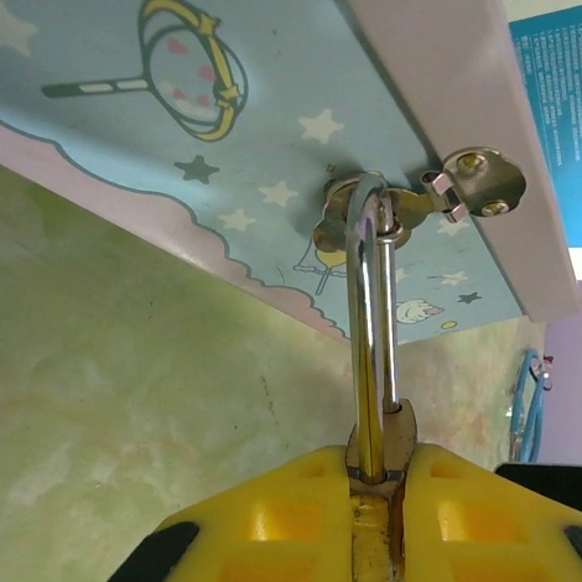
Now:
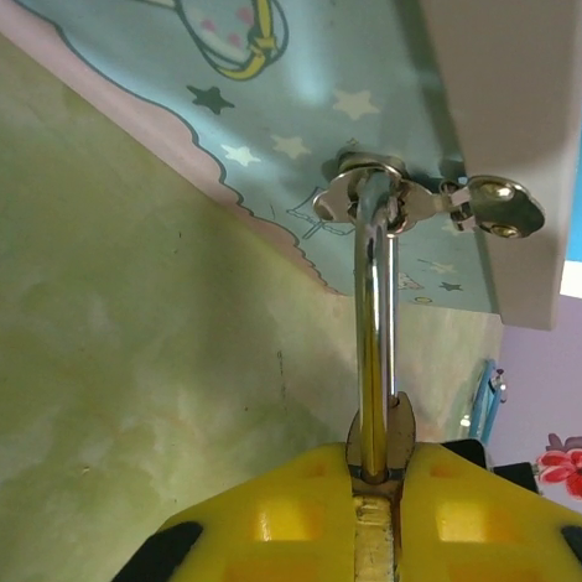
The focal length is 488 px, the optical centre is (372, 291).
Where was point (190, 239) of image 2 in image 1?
[160, 305]
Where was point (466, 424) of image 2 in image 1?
[508, 414]
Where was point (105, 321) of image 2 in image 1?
[98, 377]
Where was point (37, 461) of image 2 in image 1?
[59, 481]
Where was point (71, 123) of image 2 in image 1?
[51, 246]
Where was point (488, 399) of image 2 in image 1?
[530, 388]
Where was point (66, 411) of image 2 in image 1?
[76, 445]
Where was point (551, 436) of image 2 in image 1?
out of view
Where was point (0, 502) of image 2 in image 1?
[36, 510]
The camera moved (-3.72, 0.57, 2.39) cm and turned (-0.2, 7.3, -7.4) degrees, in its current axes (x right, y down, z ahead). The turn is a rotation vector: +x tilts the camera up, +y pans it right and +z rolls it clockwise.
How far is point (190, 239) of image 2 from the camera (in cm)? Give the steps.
Same point in image 1: (160, 305)
Lens distortion: small
Without the rotation = (160, 305) rotated by (0.2, -7.3, 7.4) degrees = (82, 271)
Disparity in x = 82 − 190 = -108 px
Pixels from centre = 82 − 372 = -290 px
Depth = (focal length × move right − pixels from centre × move ahead) ÷ disparity = (488 × (-3.72) − (-290) × 2.39) ÷ (-108) = (-1815.36 − (-693.1)) ÷ (-108) = -1122.26 ÷ (-108) = 10.4 cm
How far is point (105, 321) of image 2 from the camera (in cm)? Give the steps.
Same point in image 1: (98, 377)
Lens distortion: small
Without the rotation = (98, 377) rotated by (0.2, -7.3, 7.4) degrees = (0, 339)
Disparity in x = 0 − 105 = -105 px
Pixels from centre = 0 − 372 = -372 px
Depth = (focal length × move right − pixels from centre × move ahead) ÷ disparity = (488 × (-3.72) − (-372) × 2.39) ÷ (-105) = (-1815.36 − (-889.08)) ÷ (-105) = -926.28 ÷ (-105) = 8.8 cm
